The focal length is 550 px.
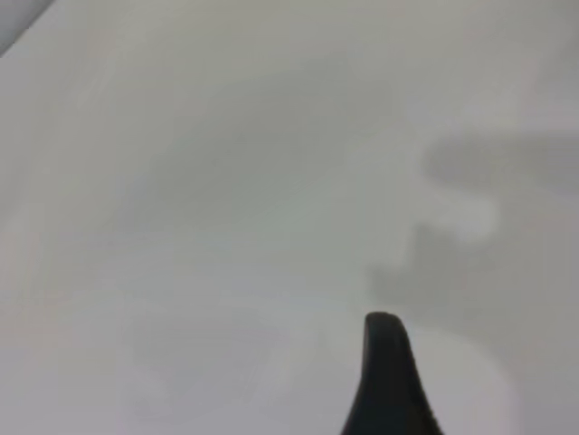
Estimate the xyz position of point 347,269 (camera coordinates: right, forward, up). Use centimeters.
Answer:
(3.2, 33.8, -2.8)

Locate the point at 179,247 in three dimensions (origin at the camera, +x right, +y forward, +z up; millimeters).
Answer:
(-79, 377, -16)

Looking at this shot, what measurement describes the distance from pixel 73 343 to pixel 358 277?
22.5 centimetres

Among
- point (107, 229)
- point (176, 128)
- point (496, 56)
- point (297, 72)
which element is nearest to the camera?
point (496, 56)

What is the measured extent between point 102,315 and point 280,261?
14.6 centimetres

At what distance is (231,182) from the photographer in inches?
14.12

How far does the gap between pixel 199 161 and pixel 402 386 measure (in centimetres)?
29.1

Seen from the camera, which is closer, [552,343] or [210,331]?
[552,343]

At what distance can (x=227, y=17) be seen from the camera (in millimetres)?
348

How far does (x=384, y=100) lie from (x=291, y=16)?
0.077 meters

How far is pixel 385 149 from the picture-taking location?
12.71 inches

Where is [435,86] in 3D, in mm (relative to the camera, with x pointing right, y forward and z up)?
(78, 310, 77)

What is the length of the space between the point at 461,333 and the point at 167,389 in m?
0.205

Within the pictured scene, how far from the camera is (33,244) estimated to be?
419 millimetres

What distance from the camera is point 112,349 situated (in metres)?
0.404

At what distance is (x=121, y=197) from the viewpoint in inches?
15.31

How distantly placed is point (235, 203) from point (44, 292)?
0.174 metres

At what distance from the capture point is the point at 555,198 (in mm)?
295

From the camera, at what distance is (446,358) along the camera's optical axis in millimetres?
323

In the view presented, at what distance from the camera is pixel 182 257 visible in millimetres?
377

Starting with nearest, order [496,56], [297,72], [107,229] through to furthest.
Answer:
[496,56]
[297,72]
[107,229]

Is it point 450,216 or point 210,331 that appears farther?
point 210,331

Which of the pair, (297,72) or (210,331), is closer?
(297,72)
